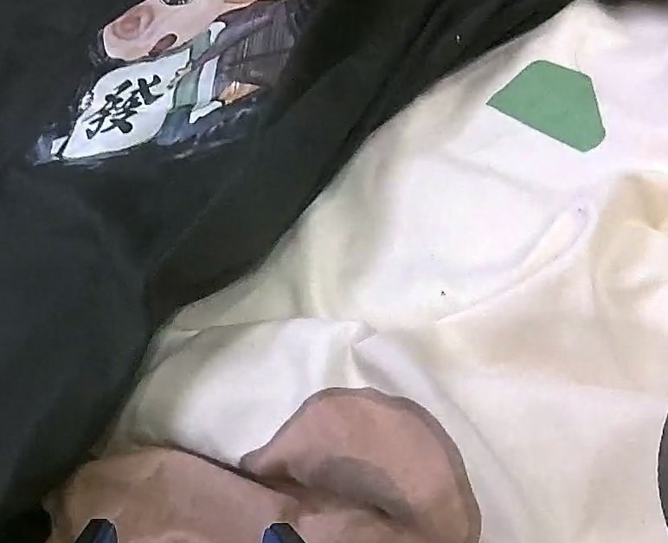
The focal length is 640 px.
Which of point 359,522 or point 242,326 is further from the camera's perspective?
point 242,326

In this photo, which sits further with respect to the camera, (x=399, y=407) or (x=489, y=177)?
(x=489, y=177)

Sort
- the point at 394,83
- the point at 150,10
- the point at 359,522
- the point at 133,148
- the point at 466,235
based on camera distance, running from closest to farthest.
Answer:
the point at 359,522 → the point at 466,235 → the point at 394,83 → the point at 133,148 → the point at 150,10

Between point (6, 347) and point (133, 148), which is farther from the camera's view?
point (133, 148)

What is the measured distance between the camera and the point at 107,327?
22.8 centimetres

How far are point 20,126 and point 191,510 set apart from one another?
0.317 metres

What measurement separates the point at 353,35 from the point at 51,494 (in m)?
0.247

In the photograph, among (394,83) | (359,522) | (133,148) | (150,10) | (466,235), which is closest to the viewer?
(359,522)

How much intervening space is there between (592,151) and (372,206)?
0.088 m

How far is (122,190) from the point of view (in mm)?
297

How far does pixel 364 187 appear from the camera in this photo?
0.851 ft

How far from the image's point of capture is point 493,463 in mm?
161

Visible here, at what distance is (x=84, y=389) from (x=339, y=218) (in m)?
0.116

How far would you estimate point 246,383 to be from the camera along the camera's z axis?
217 millimetres

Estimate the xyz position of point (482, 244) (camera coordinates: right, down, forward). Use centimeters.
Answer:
(5.1, -1.0, 22.1)

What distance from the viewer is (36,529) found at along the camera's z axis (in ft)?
0.692

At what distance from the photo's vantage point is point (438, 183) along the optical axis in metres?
0.247

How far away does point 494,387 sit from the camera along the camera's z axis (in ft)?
0.584

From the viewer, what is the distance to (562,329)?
185 mm

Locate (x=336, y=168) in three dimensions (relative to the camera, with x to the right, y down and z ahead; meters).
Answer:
(0.002, -0.042, 0.263)

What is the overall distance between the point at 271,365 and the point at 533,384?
0.088 meters

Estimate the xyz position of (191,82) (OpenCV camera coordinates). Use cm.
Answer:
(-7.3, -10.4, 33.9)
